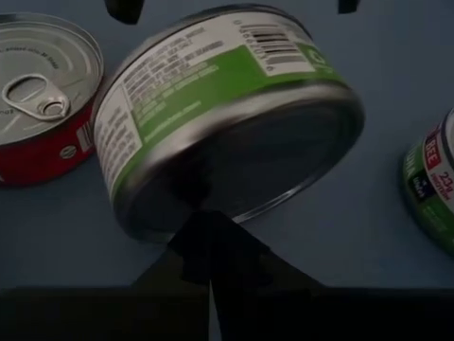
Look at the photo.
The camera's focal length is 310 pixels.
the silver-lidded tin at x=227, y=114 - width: 2.5 inches
